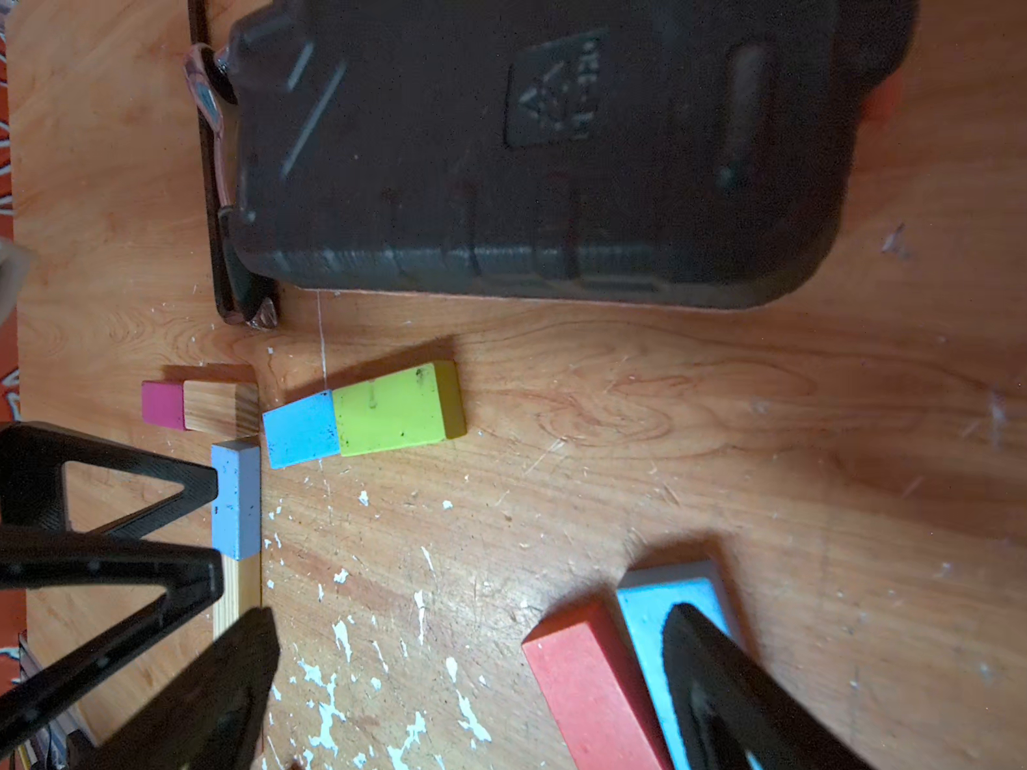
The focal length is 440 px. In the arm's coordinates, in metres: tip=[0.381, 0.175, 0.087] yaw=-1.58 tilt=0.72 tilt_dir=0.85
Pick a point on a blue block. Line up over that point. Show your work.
Blue block: at (645, 609)
Spot straight below the gripper: (585, 532)
Offset right in the picture ≈ 0.023 m
Offset up in the picture ≈ -0.014 m
Picture right, in the arm's axes = (cos(yaw), sin(yaw)) = (cos(-1.58), sin(-1.58)) = (-0.009, -1.000)
Picture up, in the arm's axes = (-sin(yaw), cos(yaw)) = (1.000, -0.009)
Move = offset right × picture right + offset up × picture up = 0.023 × (-0.009, -1.000) + (-0.014) × (1.000, -0.009) = (-0.014, -0.023) m
Goal = tip + move = (0.381, 0.175) + (-0.014, -0.023) = (0.367, 0.152) m
Distance to move = √((-0.014)² + (-0.023)²) = 0.027 m
Lined up already (within 0.02 m)? 0.027 ≥ 0.02, so no
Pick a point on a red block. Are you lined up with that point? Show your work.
Red block: at (598, 696)
Spot straight below the gripper: (585, 532)
Offset right in the picture ≈ 0.009 m
Offset up in the picture ≈ -0.044 m
Picture right, in the arm's axes = (cos(yaw), sin(yaw)) = (cos(-1.58), sin(-1.58)) = (-0.009, -1.000)
Picture up, in the arm's axes = (-sin(yaw), cos(yaw)) = (1.000, -0.009)
Move = offset right × picture right + offset up × picture up = 0.009 × (-0.009, -1.000) + (-0.044) × (1.000, -0.009) = (-0.044, -0.009) m
Goal = tip + move = (0.381, 0.175) + (-0.044, -0.009) = (0.337, 0.166) m
Distance to move = √((-0.044)² + (-0.009)²) = 0.045 m
Lined up (within 0.02 m)? 0.045 ≥ 0.02, so no
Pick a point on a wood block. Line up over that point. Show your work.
Wood block: at (209, 405)
Spot straight below the gripper: (585, 532)
Offset right in the picture ≈ -0.230 m
Offset up in the picture ≈ 0.033 m
Picture right, in the arm's axes = (cos(yaw), sin(yaw)) = (cos(-1.58), sin(-1.58)) = (-0.009, -1.000)
Picture up, in the arm's axes = (-sin(yaw), cos(yaw)) = (1.000, -0.009)
Move = offset right × picture right + offset up × picture up = -0.230 × (-0.009, -1.000) + 0.033 × (1.000, -0.009) = (0.035, 0.230) m
Goal = tip + move = (0.381, 0.175) + (0.035, 0.230) = (0.416, 0.405) m
Distance to move = √(0.035² + 0.230²) = 0.233 m
Lined up already (within 0.02 m)? 0.233 ≥ 0.02, so no
